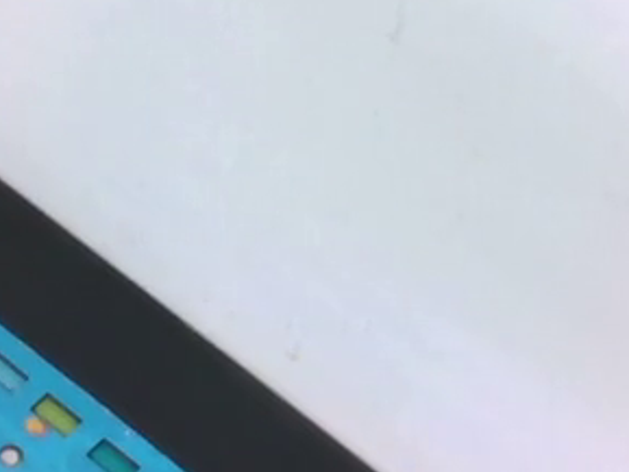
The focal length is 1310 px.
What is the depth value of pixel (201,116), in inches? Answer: 24.0 inches or so.
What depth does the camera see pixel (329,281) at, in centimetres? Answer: Estimated at 62.7 centimetres.
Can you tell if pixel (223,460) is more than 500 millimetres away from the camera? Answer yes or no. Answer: yes
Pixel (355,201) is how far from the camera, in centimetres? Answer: 58.7 centimetres, roughly.
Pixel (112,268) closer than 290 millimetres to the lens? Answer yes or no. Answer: no
